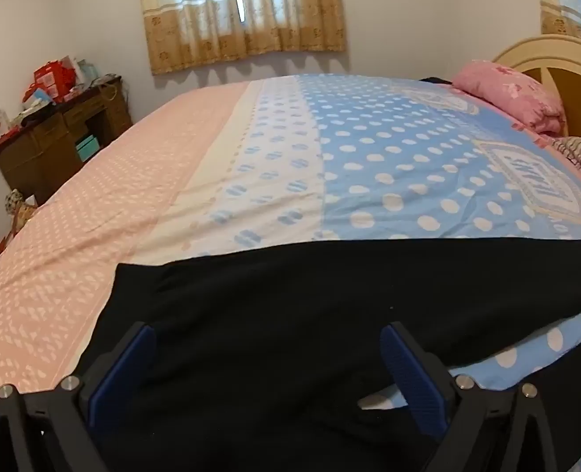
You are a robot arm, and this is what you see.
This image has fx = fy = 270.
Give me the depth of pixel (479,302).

Approximately 22.2 centimeters

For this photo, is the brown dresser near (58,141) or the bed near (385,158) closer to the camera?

The bed

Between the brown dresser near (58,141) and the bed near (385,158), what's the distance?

Approximately 186.4 centimeters

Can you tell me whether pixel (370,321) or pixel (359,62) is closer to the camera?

Pixel (370,321)

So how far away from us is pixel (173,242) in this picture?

Approximately 31.2 centimeters

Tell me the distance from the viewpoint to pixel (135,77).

Approximately 180.3 centimeters

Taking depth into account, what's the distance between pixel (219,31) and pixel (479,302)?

Approximately 226.5 centimeters

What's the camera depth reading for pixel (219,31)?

Approximately 159.8 centimeters

